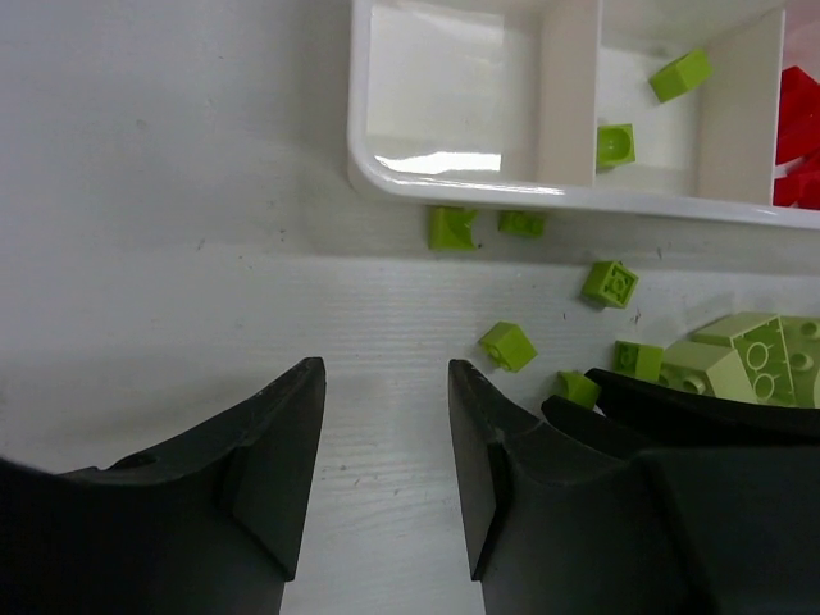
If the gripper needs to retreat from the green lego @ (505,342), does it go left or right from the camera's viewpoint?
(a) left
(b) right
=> a
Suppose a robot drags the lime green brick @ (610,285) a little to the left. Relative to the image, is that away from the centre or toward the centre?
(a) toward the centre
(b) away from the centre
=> a
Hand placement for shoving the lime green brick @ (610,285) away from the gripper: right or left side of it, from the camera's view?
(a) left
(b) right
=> a
